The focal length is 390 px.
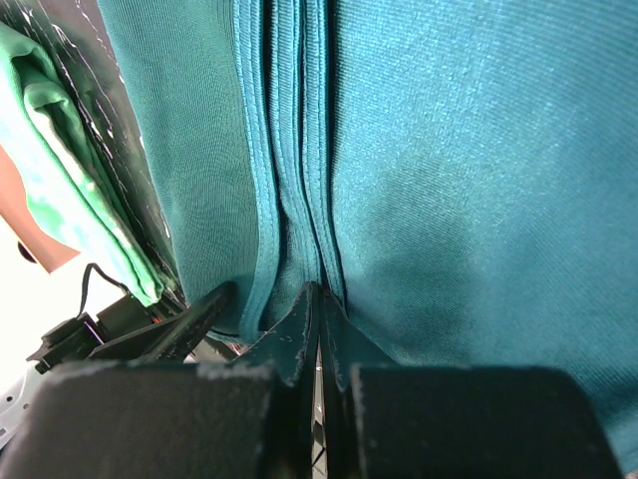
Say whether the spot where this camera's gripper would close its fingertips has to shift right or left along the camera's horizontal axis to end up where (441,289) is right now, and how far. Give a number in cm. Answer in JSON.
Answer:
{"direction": "right", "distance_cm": 3.3}

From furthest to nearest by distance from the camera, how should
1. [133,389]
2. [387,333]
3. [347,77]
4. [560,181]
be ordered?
[387,333] → [347,77] → [560,181] → [133,389]

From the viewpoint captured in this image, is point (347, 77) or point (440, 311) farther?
point (440, 311)

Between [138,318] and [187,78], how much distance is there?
0.483 m

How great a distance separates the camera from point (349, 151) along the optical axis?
3.97 inches

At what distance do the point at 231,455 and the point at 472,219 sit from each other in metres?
0.072

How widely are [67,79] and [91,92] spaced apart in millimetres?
37

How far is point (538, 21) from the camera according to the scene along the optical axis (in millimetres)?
59

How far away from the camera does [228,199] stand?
0.136 meters

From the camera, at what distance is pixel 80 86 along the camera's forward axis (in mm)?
235

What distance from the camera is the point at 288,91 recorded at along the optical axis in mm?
99

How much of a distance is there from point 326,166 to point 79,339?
0.521m

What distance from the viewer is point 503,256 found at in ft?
0.283

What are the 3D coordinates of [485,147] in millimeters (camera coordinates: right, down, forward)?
(32, -19, 76)

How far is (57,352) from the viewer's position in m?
0.476

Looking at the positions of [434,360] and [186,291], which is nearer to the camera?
[434,360]

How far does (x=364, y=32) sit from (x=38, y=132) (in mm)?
268

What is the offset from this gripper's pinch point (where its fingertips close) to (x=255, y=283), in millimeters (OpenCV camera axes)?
(-25, -4, 5)

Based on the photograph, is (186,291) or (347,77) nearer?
(347,77)

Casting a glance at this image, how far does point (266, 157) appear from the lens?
0.117 meters

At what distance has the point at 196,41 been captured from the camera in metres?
0.107

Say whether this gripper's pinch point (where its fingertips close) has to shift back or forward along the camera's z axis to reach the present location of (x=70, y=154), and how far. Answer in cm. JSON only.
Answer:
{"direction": "forward", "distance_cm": 12.2}

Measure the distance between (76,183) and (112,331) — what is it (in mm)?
287

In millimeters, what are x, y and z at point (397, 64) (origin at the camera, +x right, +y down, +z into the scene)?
(15, -37, 79)

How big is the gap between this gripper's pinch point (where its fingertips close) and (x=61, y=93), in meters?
0.230

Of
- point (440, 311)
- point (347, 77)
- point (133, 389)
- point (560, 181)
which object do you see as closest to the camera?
point (133, 389)

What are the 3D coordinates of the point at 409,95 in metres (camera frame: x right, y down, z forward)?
(0.018, -0.031, 0.081)
